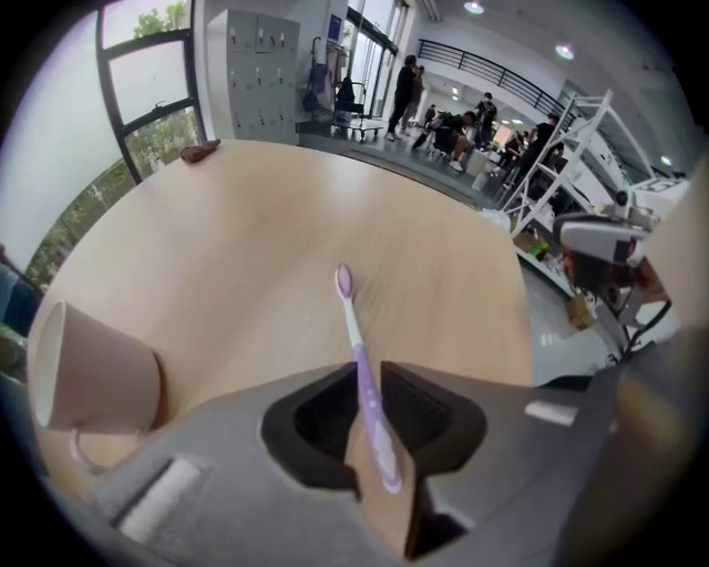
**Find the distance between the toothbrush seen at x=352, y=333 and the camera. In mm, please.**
Roughly 131 millimetres

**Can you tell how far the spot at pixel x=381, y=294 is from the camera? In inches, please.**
Roughly 6.2 inches

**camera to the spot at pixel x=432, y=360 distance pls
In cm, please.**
Roughly 13.1 centimetres

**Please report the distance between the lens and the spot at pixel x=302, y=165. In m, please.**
Roughly 0.291 metres

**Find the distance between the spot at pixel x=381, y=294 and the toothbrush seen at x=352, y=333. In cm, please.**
Roughly 4.8 centimetres

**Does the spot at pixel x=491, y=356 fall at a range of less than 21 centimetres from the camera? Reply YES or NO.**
YES

